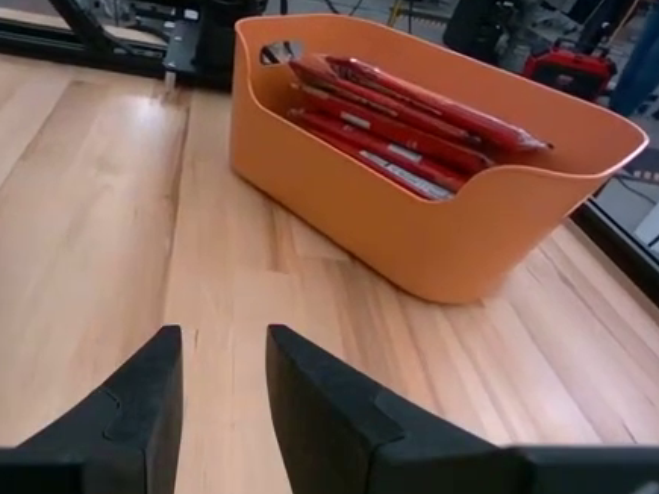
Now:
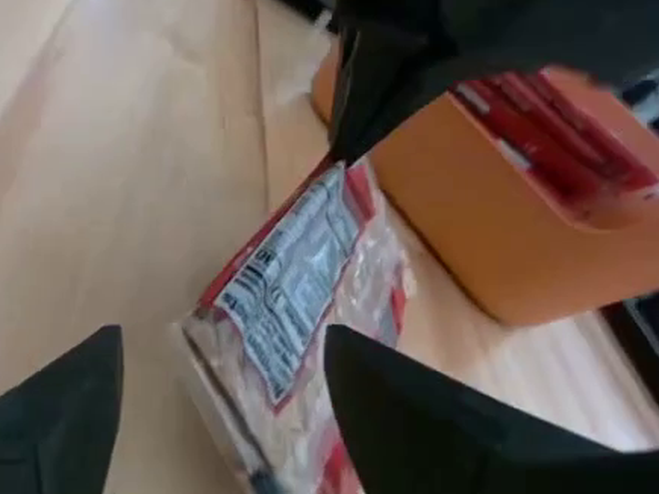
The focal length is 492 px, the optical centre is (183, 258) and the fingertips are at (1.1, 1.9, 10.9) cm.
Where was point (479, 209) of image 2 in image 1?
[363, 210]
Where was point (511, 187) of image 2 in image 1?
[372, 185]
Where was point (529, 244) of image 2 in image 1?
[408, 227]
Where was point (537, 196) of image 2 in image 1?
[394, 185]
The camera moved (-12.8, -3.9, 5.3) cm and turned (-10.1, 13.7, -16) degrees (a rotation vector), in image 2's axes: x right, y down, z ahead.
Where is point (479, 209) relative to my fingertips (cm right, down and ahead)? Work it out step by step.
Match in image 1: (363, 210)
Lens distortion: small
Without the rotation = (363, 210) rotated by (10.1, -13.7, 16) degrees = (260, 161)
Parallax in x = 260 - 479 = -219 px
Pixels from centre = 260 - 183 = 77 px
Depth = (focal length * move right - pixels from centre * move ahead) / parallax = (492 * (-12.8) - 77 * 5.3) / (-219) = (-6297.6 - 408.1) / (-219) = -6705.7 / (-219) = 30.6 cm
Right of the camera ≈ 18.6 cm
Down from the camera ≈ -3.0 cm
Offset = (right, down, depth) - fingertips = (18.6, -3.0, 30.6) - (1.1, 1.9, 10.9) = (17.5, -4.9, 19.7) cm
Would closing now pinch that exact spot? no
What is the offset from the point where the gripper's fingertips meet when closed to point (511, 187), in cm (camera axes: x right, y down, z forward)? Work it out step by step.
Match in image 1: (372, 185)
Lens distortion: small
Without the rotation = (372, 185) rotated by (10.1, -13.7, 16) degrees = (275, 140)
Parallax in x = 275 - 511 = -236 px
Pixels from centre = 275 - 183 = 92 px
Depth = (focal length * move right - pixels from centre * move ahead) / parallax = (492 * (-12.8) - 92 * 5.3) / (-236) = (-6297.6 - 487.6) / (-236) = -6785.2 / (-236) = 28.8 cm
Right of the camera ≈ 19.4 cm
Down from the camera ≈ -4.2 cm
Offset = (right, down, depth) - fingertips = (19.4, -4.2, 28.8) - (1.1, 1.9, 10.9) = (18.3, -6.1, 17.9) cm
Would closing now pinch that exact spot? no
